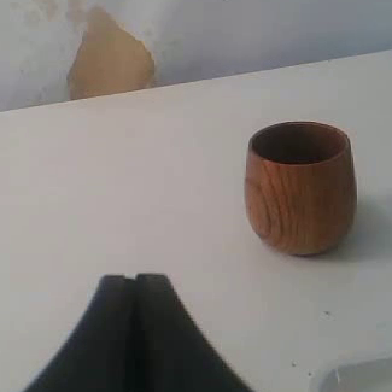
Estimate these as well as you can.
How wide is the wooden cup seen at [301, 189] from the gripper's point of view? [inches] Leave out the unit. 2.8
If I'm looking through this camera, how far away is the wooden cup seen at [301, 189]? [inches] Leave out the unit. 14.9
